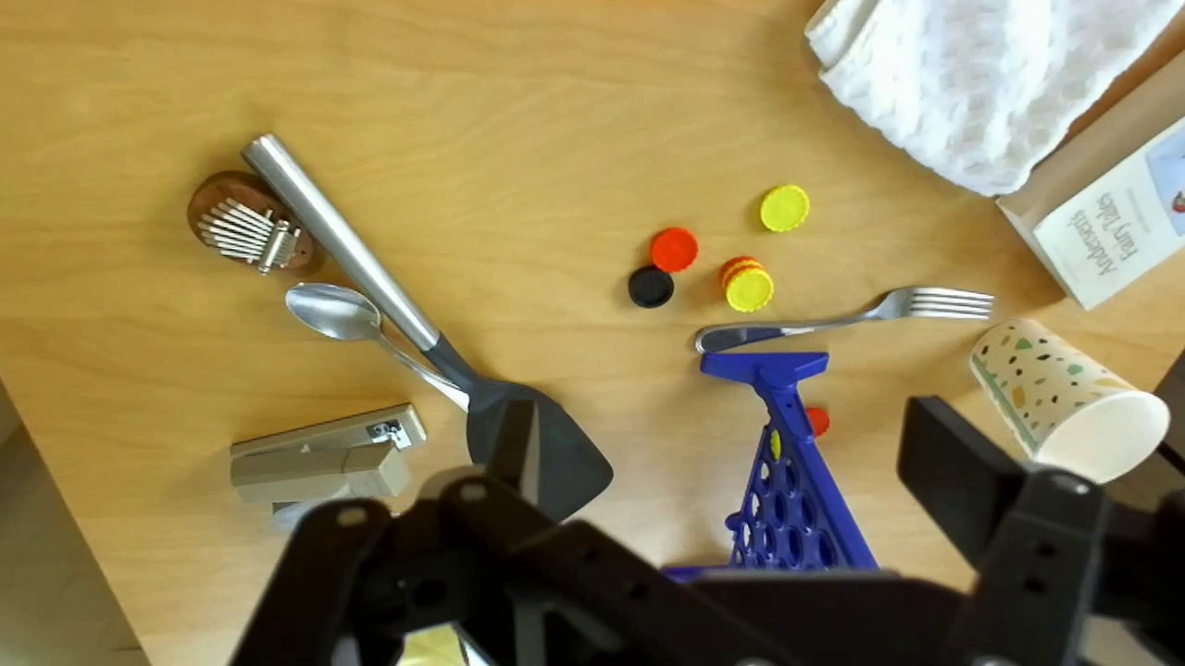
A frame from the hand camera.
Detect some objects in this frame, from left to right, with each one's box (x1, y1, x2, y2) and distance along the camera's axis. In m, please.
- beige stapler: [231, 403, 426, 503], 0.478 m
- black spatula: [242, 134, 613, 520], 0.524 m
- metal spoon: [285, 283, 469, 412], 0.436 m
- black game disc: [629, 265, 674, 308], 0.470 m
- red game disc: [651, 228, 698, 273], 0.453 m
- metal fork: [695, 287, 994, 353], 0.512 m
- blue connect four frame: [701, 353, 877, 571], 0.457 m
- yellow game disc: [725, 268, 774, 313], 0.470 m
- yellow game disc: [760, 185, 810, 232], 0.449 m
- white cloth: [805, 0, 1185, 195], 0.396 m
- speckled paper cup: [969, 319, 1169, 483], 0.466 m
- white book: [997, 54, 1185, 309], 0.447 m

